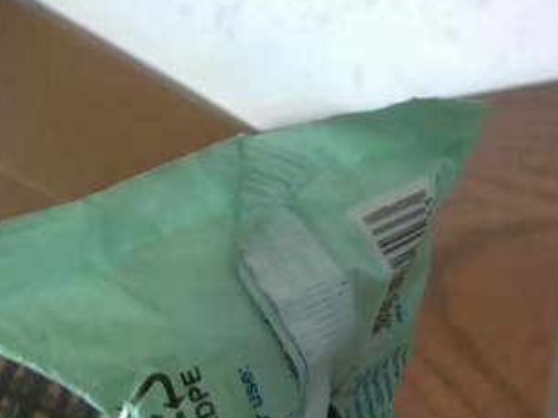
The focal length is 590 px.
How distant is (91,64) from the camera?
0.795 m

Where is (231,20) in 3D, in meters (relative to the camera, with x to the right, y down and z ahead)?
(-0.035, -0.135, 0.431)

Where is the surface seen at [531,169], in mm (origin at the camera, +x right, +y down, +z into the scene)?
(107, -16, 258)

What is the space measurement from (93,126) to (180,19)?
0.355m

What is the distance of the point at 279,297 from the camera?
7.4cm

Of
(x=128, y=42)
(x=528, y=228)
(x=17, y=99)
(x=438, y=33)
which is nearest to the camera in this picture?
(x=528, y=228)

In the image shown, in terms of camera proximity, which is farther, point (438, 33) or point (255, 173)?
point (438, 33)

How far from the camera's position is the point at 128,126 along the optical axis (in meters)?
0.814

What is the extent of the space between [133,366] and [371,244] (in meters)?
0.037

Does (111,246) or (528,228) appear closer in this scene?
(111,246)

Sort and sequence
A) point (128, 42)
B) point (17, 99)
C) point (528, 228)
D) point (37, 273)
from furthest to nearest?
point (17, 99)
point (128, 42)
point (528, 228)
point (37, 273)

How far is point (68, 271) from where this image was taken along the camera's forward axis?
0.071 m

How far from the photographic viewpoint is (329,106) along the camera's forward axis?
0.508 metres

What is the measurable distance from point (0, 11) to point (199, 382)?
0.825 meters

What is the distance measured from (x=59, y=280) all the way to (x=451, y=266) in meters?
0.230

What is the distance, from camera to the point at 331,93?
47.1cm

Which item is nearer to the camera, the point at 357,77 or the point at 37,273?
the point at 37,273

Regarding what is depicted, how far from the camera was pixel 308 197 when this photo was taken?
8.5 centimetres

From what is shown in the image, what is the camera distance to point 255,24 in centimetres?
41.3

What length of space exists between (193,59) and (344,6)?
1.053 feet

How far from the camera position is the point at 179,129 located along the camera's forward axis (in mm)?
833

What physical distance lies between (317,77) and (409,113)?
14.14 inches

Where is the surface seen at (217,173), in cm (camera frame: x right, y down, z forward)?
(-0.9, -0.5, 8.2)
